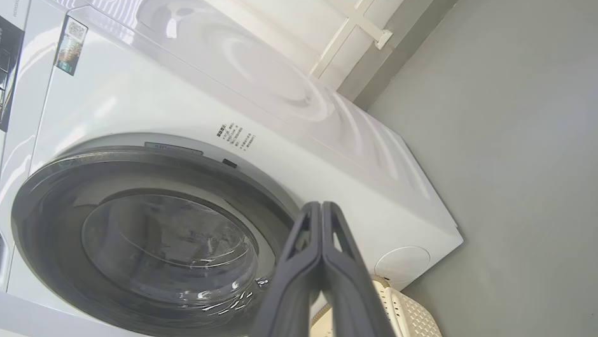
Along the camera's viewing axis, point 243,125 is 436 mm out.
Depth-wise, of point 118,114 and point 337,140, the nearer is point 118,114.
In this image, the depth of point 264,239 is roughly 500 mm.
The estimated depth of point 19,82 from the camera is 398 mm.
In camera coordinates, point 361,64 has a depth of 1347 mm.
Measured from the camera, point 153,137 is 427 mm away.
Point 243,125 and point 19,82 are 280 mm apart.
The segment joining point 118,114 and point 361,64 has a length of 1116 mm.
